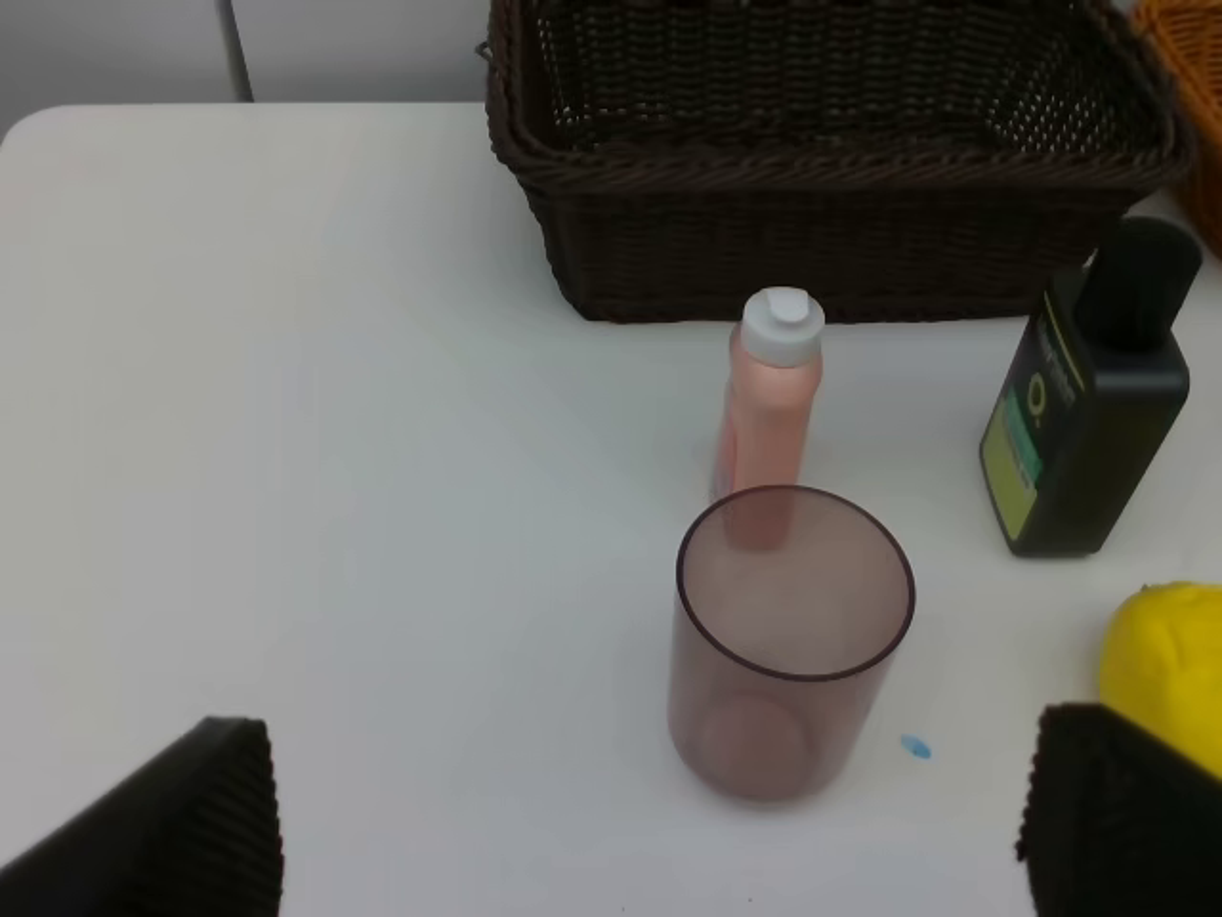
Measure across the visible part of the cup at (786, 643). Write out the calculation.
Physical span ≈ 6.5 cm
Opposite edges: (674, 637), (893, 650)
Apparent span = √((893 − 674)² + (650 − 637)²) = 219 px
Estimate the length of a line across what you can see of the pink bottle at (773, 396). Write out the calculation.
Physical span ≈ 3.2 cm
Opposite edges: (725, 390), (812, 401)
Apparent span = √((812 − 725)² + (401 − 390)²) = 88 px
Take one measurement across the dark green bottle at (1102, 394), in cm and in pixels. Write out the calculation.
Physical span ≈ 6.6 cm
Opposite edges: (1016, 351), (1171, 429)
Apparent span = √((1171 − 1016)² + (429 − 351)²) = 174 px
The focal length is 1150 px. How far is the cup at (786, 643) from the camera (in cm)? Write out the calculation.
Distance = focal length × physical span ÷ apparent span = 1150 × 6.5 ÷ 219 = 34.1 cm
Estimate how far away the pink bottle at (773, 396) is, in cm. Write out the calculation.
Distance = focal length × physical span ÷ apparent span = 1150 × 3.2 ÷ 88 = 41.8 cm
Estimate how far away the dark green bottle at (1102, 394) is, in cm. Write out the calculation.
Distance = focal length × physical span ÷ apparent span = 1150 × 6.6 ÷ 174 = 43.6 cm
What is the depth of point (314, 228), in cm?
60.9
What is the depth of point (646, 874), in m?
0.389
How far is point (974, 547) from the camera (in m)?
0.483
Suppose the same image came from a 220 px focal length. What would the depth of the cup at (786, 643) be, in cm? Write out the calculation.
Distance = focal length × physical span ÷ apparent span = 220 × 6.5 ÷ 219 = 6.5 cm
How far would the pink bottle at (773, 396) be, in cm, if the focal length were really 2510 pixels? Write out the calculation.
Distance = focal length × physical span ÷ apparent span = 2510 × 3.2 ÷ 88 = 91.3 cm
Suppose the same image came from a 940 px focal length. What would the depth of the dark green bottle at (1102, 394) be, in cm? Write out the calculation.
Distance = focal length × physical span ÷ apparent span = 940 × 6.6 ÷ 174 = 35.7 cm
